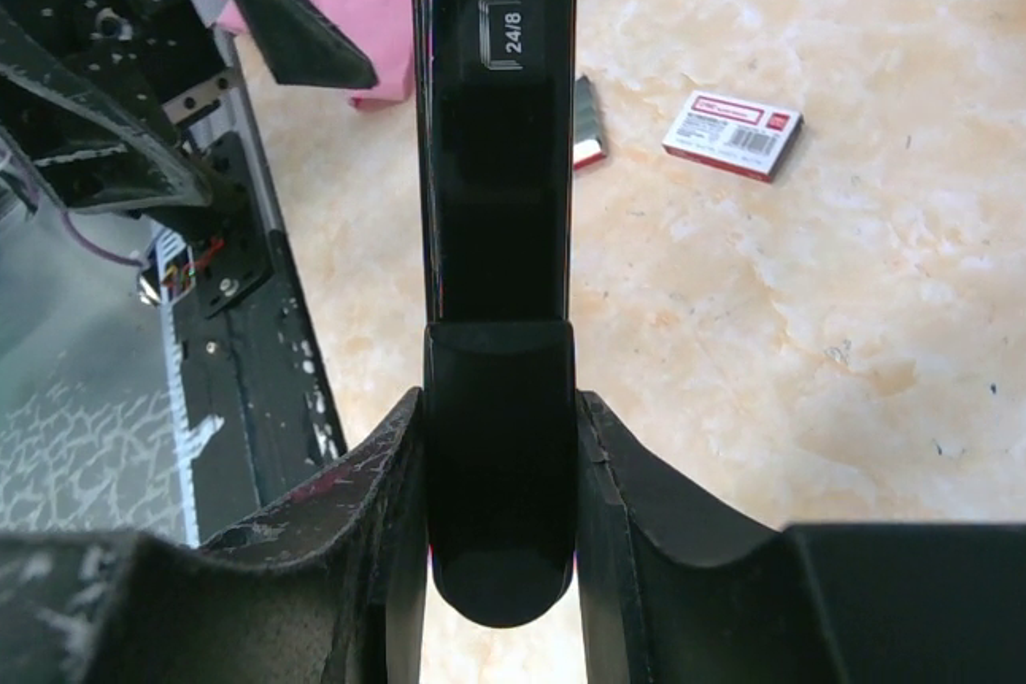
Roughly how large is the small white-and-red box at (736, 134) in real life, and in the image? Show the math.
Physical span ≈ 6.7 cm
Edge pixels: (677, 118), (788, 148)
Span in the image = sqrt((788 - 677)^2 + (148 - 118)^2) = 115 px
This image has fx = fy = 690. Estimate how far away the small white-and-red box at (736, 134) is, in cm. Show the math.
Distance = focal length * physical span / span in the image = 690 * 6.7 / 115 = 40.2 cm
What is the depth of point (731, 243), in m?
0.368
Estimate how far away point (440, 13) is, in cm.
10.2
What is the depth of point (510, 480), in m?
0.120
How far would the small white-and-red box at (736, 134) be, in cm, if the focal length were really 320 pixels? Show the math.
Distance = focal length * physical span / span in the image = 320 * 6.7 / 115 = 18.6 cm
